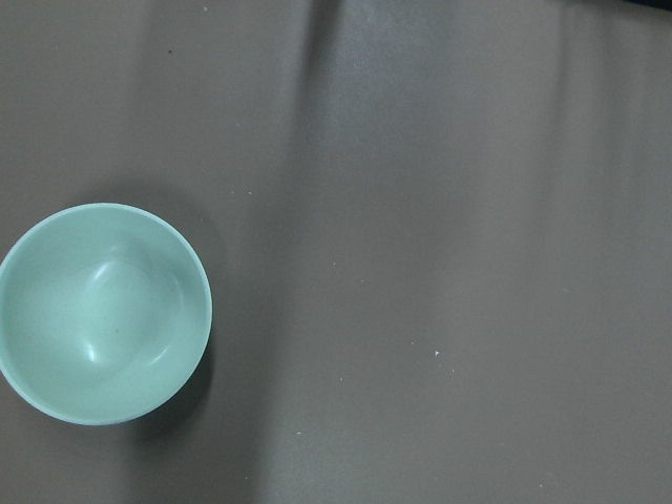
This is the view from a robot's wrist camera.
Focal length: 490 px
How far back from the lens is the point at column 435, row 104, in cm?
38.2 cm.

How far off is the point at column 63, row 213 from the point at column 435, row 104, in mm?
276 mm.

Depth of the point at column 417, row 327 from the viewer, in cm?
36.3 cm.

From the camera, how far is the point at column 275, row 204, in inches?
14.5 in.

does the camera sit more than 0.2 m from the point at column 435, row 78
Yes.

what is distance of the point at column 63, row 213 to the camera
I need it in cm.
30.3 cm.

